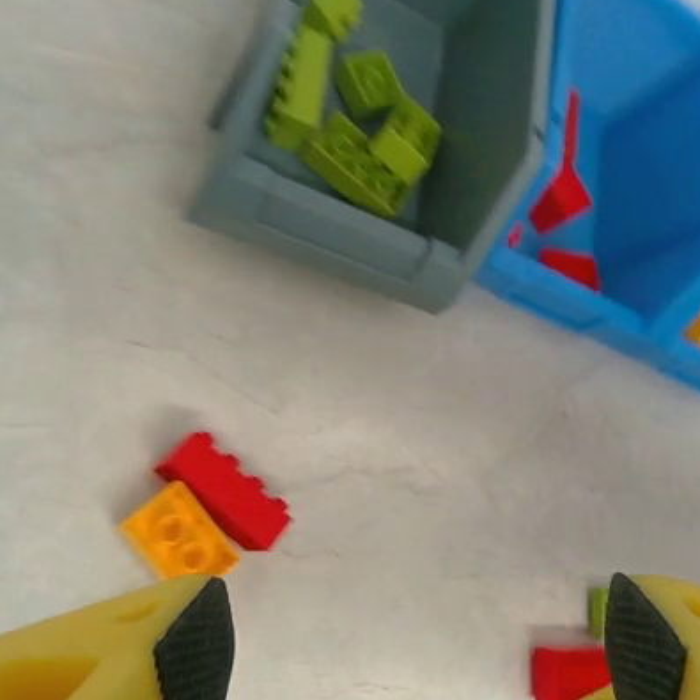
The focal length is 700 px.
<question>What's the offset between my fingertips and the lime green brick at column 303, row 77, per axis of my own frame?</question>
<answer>left by 2.4 inches / up by 1.5 inches / forward by 14.0 inches</answer>
